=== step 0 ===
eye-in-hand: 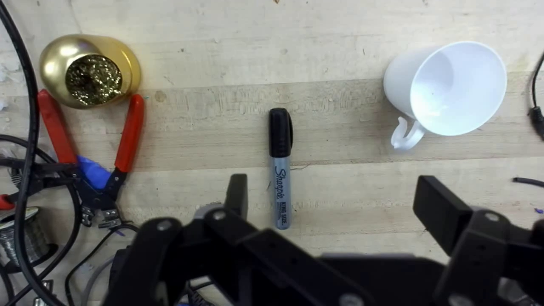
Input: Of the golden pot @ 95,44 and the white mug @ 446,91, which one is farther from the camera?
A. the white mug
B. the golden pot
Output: A
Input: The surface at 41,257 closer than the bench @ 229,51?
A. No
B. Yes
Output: A
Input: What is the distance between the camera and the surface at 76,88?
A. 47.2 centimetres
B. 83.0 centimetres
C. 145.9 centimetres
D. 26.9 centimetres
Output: D
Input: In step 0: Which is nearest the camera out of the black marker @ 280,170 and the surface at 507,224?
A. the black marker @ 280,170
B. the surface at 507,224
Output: B
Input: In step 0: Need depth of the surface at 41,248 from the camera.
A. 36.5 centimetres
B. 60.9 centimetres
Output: A
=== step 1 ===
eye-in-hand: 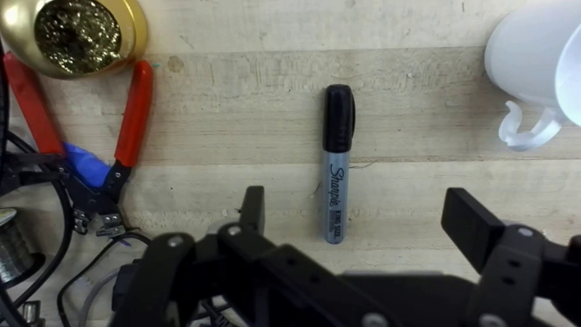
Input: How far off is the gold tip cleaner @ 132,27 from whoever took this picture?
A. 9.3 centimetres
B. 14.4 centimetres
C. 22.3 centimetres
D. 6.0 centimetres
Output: C
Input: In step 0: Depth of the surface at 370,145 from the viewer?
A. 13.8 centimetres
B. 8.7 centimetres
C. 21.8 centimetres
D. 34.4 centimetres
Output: D
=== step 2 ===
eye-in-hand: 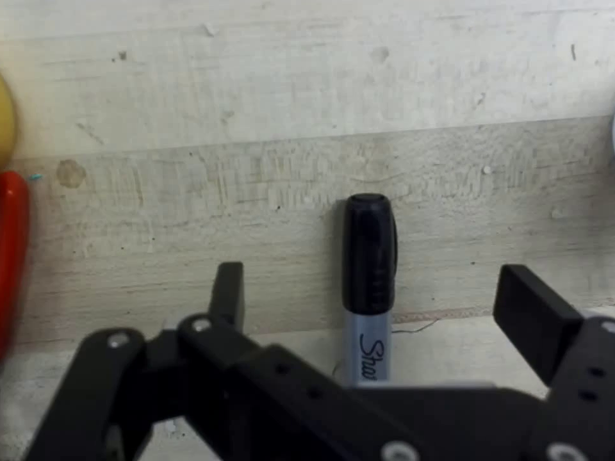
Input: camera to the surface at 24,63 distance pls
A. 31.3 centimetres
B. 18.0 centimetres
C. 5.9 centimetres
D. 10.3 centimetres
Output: B
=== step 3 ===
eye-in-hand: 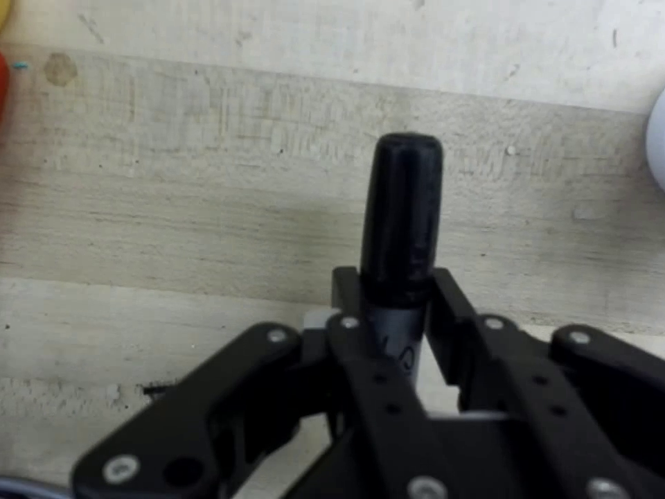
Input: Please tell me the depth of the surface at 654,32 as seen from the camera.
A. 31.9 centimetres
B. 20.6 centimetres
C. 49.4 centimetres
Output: B
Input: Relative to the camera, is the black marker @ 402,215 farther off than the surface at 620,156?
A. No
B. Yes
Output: A
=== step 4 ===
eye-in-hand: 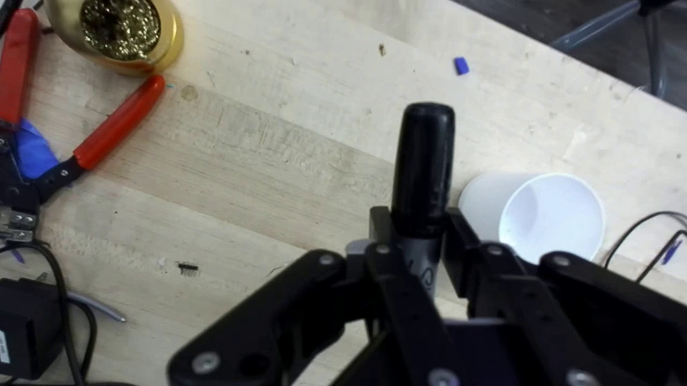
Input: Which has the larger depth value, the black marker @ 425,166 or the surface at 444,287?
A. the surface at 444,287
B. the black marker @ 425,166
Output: A
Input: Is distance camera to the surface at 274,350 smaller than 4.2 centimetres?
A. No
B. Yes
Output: A
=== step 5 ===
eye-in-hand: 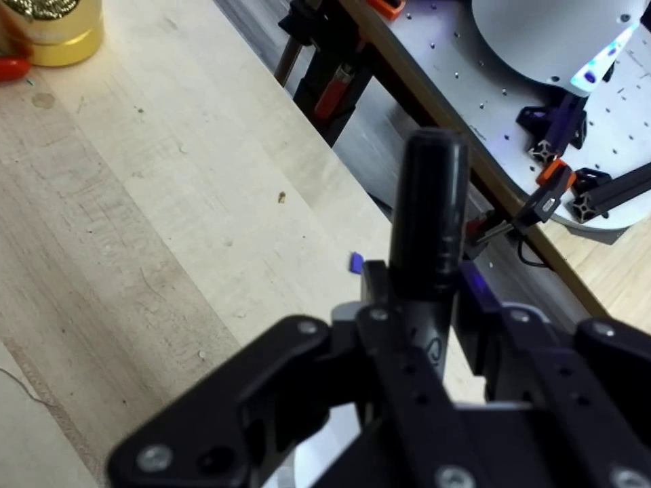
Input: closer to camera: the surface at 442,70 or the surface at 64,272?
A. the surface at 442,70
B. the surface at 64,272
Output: B
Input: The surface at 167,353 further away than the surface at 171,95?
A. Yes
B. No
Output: B
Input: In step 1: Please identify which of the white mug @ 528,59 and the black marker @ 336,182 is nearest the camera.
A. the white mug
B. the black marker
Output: A
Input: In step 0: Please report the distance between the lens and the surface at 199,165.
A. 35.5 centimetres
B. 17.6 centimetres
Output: A
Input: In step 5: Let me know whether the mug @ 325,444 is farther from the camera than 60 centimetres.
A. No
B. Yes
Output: A
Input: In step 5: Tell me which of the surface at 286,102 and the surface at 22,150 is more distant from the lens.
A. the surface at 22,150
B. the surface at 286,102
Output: B
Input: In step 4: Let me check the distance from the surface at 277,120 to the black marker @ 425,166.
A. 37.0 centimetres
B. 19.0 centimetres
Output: B
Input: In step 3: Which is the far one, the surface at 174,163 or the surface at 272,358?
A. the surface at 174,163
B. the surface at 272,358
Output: A
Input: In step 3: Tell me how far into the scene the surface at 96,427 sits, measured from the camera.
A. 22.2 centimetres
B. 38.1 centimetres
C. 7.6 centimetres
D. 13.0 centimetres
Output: A
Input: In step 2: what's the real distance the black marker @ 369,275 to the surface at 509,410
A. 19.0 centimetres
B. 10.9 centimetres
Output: B
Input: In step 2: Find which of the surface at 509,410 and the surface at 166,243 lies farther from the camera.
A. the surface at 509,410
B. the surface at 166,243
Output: B
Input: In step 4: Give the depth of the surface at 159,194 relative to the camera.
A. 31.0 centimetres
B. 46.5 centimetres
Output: A
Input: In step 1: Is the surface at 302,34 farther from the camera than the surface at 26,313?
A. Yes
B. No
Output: B
